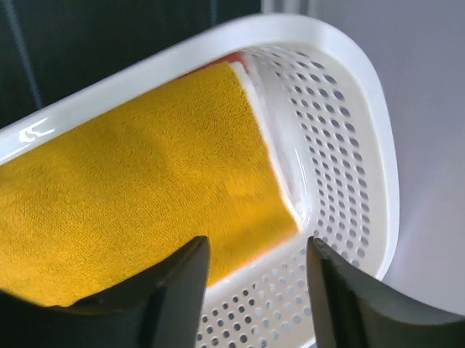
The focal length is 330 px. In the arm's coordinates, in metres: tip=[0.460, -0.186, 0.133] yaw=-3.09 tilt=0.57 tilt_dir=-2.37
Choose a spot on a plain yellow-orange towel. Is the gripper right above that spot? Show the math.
Plain yellow-orange towel: pixel (169, 168)
Going straight down, the gripper lands at: (210, 183)
Offset right in the image: about -0.022 m
Offset up in the image: about 0.013 m
Image right, in the arm's axes = (cos(yaw), sin(yaw)) = (cos(-3.09), sin(-3.09)) = (-0.999, -0.052)
Image up, in the arm's axes = (-sin(yaw), cos(yaw)) = (0.052, -0.999)
Move = offset right * image right + offset up * image up = -0.022 * (-0.999, -0.052) + 0.013 * (0.052, -0.999) = (0.023, -0.012) m
New position = tip + move = (0.460, -0.186) + (0.023, -0.012) = (0.483, -0.198) m
Length of the move = sqrt(0.023^2 + (-0.012)^2) = 0.026 m
Lined up (within 0.02 m)? 0.026 >= 0.02, so no
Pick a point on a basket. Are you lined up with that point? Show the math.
Basket: pixel (319, 84)
Going straight down, the gripper lands at: (210, 183)
Offset right in the image: about 0.067 m
Offset up in the image: about 0.055 m
Image right, in the arm's axes = (cos(yaw), sin(yaw)) = (cos(-3.09), sin(-3.09)) = (-0.999, -0.052)
Image up, in the arm's axes = (-sin(yaw), cos(yaw)) = (0.052, -0.999)
Move = offset right * image right + offset up * image up = 0.067 * (-0.999, -0.052) + 0.055 * (0.052, -0.999) = (-0.064, -0.058) m
New position = tip + move = (0.460, -0.186) + (-0.064, -0.058) = (0.396, -0.244) m
Length of the move = sqrt((-0.064)^2 + (-0.058)^2) = 0.086 m
Lined up (within 0.02 m)? 0.086 >= 0.02, so no
